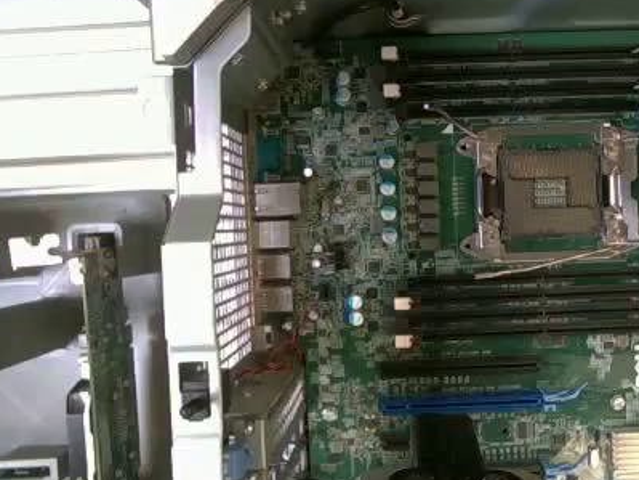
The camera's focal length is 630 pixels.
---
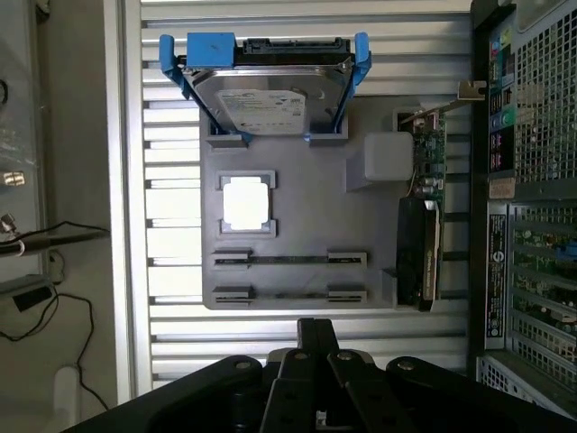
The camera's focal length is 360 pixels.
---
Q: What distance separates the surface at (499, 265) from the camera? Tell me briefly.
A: I'd say 337 mm.
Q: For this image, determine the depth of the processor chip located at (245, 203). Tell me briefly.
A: 337 mm.
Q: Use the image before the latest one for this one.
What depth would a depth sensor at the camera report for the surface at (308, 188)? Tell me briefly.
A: I'd say 359 mm.
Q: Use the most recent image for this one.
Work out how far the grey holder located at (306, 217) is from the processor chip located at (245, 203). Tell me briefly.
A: 62 mm or so.
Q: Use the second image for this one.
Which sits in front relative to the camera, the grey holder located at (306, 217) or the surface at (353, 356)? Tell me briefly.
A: The surface at (353, 356) is closest.
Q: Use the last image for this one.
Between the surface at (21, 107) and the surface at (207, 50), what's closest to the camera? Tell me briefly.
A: The surface at (207, 50) is closer.
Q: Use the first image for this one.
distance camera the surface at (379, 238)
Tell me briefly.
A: It's about 355 mm away.
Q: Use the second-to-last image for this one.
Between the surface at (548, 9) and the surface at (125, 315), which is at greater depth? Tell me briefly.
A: I'd go with the surface at (125, 315).
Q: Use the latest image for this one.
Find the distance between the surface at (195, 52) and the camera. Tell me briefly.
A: 194 mm from the camera.
